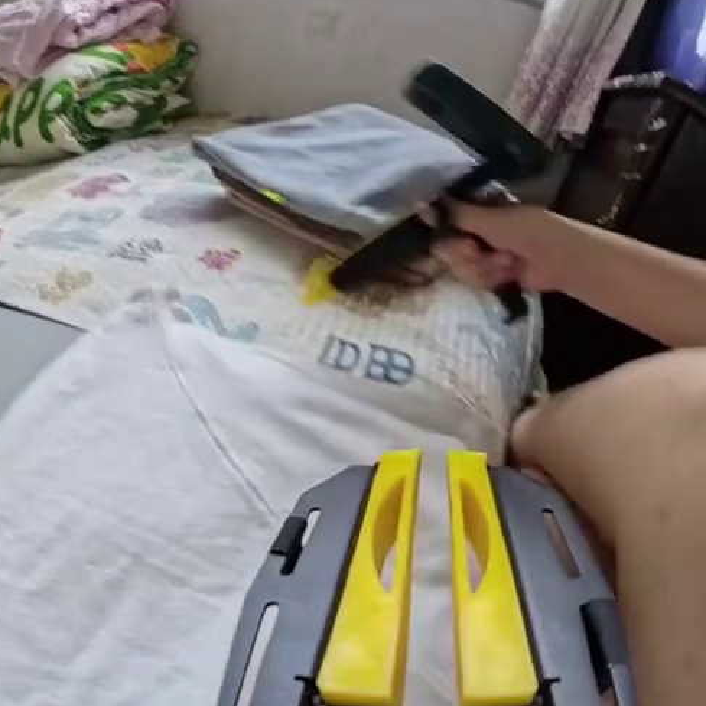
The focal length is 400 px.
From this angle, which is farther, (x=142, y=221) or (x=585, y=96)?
(x=585, y=96)

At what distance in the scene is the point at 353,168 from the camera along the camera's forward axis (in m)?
0.68

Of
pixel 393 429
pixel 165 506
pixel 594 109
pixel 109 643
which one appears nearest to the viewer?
pixel 109 643

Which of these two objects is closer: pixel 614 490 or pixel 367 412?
pixel 614 490

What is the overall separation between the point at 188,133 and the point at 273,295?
3.951 ft

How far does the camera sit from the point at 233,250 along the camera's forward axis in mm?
624

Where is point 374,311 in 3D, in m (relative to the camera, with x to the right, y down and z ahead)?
(0.027, -0.055, 0.533)

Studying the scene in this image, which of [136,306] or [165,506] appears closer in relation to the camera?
[165,506]

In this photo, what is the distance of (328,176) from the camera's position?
25.93 inches

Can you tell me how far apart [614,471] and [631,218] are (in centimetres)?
65.6

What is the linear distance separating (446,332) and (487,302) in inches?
5.06

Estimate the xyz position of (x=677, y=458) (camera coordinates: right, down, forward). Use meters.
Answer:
(0.191, 0.054, 0.183)

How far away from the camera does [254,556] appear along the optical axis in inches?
9.22

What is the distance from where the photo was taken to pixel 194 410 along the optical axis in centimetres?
31.4

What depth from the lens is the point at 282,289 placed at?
55.2 centimetres

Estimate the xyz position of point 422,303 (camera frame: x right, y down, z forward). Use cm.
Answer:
(9.4, -7.0, 56.1)

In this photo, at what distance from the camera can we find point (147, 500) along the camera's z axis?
0.25m

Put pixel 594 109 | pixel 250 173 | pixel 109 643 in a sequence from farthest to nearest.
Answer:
pixel 594 109
pixel 250 173
pixel 109 643

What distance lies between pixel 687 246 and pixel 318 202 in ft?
2.21

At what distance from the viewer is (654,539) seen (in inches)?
6.85

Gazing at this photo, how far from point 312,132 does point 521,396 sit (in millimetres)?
660

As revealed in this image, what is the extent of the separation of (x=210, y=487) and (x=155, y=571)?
68 millimetres

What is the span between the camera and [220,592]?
213mm
